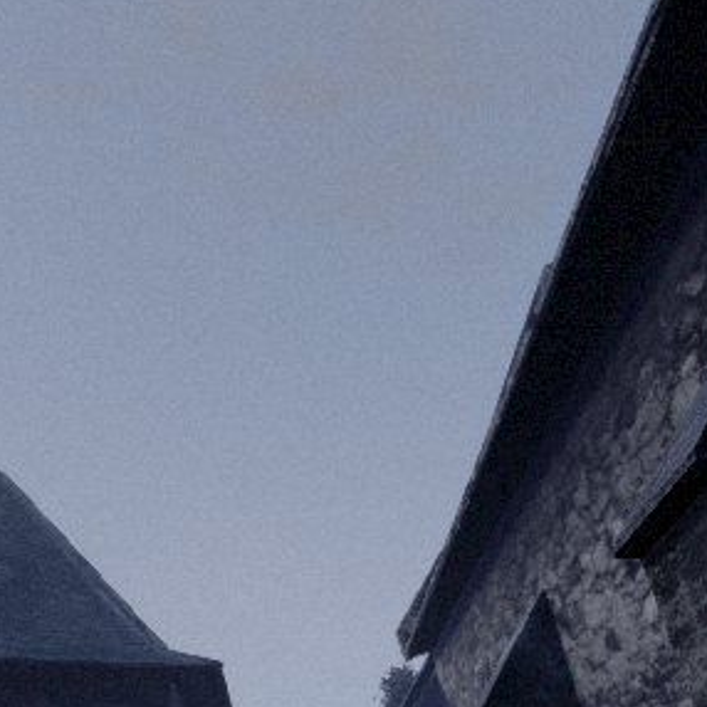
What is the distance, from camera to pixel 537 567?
6.39 meters

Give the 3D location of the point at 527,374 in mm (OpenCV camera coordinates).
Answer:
(1218, 149, 5350)

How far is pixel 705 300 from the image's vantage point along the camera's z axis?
12.7 ft

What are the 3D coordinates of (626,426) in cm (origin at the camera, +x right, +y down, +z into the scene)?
(173, 45, 475)

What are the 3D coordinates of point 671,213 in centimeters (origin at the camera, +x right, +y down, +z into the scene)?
(172, -75, 418)

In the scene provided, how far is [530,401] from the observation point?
565cm

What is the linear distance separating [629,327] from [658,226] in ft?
2.15

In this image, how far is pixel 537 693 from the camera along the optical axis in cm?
571

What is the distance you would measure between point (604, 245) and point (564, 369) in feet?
4.01

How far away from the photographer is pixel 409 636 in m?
10.6

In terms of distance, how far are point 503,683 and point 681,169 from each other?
12.9ft

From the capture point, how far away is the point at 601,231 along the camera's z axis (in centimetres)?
435

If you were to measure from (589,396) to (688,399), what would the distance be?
1219 mm

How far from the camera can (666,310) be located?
13.9 ft

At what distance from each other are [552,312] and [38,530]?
10.1 meters

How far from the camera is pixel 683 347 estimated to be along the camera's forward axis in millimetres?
4089

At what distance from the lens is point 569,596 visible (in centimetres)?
575
